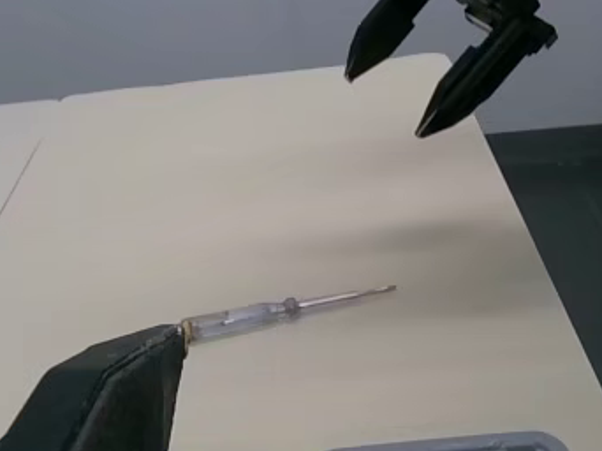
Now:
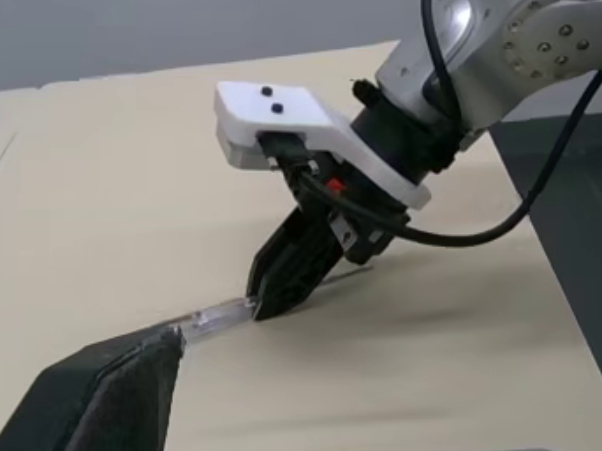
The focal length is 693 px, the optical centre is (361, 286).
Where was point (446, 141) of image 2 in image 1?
moved
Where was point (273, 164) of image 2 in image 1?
moved
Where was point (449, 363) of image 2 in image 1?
[453, 357]
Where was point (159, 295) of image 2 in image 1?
[183, 294]
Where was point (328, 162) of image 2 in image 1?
moved
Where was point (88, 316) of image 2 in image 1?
[118, 313]
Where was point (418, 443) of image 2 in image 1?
[425, 427]
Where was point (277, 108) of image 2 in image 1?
moved
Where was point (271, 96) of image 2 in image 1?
moved
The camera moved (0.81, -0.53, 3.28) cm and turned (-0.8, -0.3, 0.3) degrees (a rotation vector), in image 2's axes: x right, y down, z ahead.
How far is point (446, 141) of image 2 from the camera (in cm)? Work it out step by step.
In image 1: it moved, so can't triangulate
Depth ≈ 34.5 cm
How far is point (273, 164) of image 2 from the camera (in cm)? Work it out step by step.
In image 1: it moved, so can't triangulate
Depth ≈ 32.3 cm
